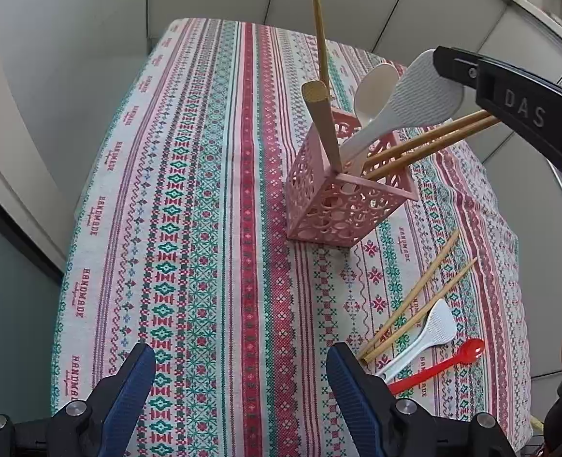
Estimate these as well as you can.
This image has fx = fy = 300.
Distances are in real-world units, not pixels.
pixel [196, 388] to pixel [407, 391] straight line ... 0.195m
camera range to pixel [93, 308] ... 0.191m
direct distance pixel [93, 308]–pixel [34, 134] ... 0.375m
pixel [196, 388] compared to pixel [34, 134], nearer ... pixel [196, 388]
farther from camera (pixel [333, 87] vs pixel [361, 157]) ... pixel [333, 87]
